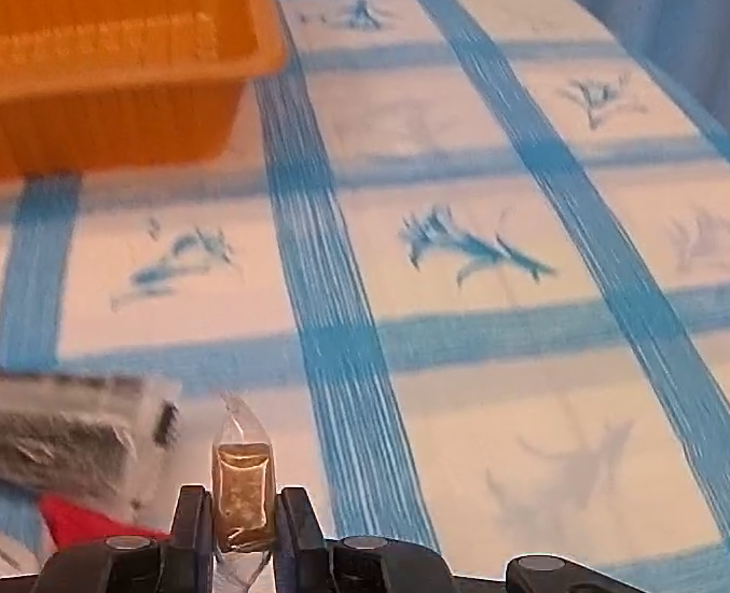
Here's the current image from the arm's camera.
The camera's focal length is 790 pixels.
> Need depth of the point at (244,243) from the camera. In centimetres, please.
Somewhere near 33.1 cm.
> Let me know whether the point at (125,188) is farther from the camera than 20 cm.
Yes.
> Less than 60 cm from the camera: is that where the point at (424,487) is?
Yes.
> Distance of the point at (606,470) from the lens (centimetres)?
About 25.1 cm from the camera.
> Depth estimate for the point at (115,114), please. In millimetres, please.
Close to 330 mm.
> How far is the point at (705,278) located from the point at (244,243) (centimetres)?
About 19.6 cm, straight-line.
